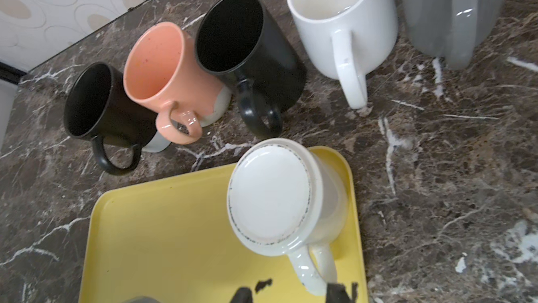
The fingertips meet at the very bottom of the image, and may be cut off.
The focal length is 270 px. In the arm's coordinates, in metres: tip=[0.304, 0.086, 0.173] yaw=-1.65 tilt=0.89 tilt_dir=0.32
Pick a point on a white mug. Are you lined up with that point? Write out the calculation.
White mug: pixel (286, 196)
Spot straight below the gripper: (366, 267)
Gap right in the picture ≈ -0.038 m
Gap up in the picture ≈ 0.048 m
Picture right, in the arm's axes = (cos(yaw), sin(yaw)) = (cos(-1.65), sin(-1.65)) = (-0.079, -0.997)
Picture up, in the arm's axes = (-sin(yaw), cos(yaw)) = (0.997, -0.079)
Move = gap right × picture right + gap up × picture up = -0.038 × (-0.079, -0.997) + 0.048 × (0.997, -0.079) = (0.051, 0.034) m
New position = tip + move = (0.304, 0.086) + (0.051, 0.034) = (0.355, 0.120) m
Distance to move = √(0.051² + 0.034²) = 0.061 m
Lined up (within 0.02 m)? 0.061 ≥ 0.02, so no
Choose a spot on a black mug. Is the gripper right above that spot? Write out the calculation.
Black mug: pixel (227, 35)
Spot straight below the gripper: (366, 267)
Gap right in the picture ≈ -0.112 m
Gap up in the picture ≈ 0.214 m
Picture right, in the arm's axes = (cos(yaw), sin(yaw)) = (cos(-1.65), sin(-1.65)) = (-0.079, -0.997)
Picture up, in the arm's axes = (-sin(yaw), cos(yaw)) = (0.997, -0.079)
Move = gap right × picture right + gap up × picture up = -0.112 × (-0.079, -0.997) + 0.214 × (0.997, -0.079) = (0.222, 0.095) m
New position = tip + move = (0.304, 0.086) + (0.222, 0.095) = (0.526, 0.181) m
Distance to move = √(0.222² + 0.095²) = 0.241 m
Lined up (within 0.02 m)? 0.241 ≥ 0.02, so no
